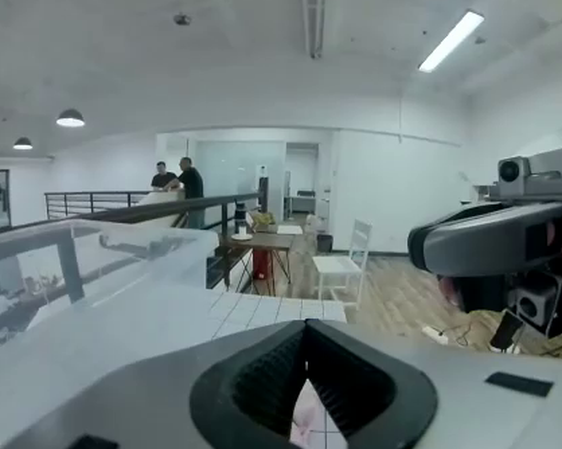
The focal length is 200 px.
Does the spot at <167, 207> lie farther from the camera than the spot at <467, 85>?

no

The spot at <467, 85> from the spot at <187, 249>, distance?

about 4.50 m

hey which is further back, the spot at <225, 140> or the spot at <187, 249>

the spot at <225, 140>

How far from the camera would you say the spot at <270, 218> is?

about 2.16 m

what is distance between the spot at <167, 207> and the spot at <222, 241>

about 0.48 m

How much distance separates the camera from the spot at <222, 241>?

about 1.42 m

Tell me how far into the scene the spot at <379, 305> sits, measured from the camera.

about 1.79 m

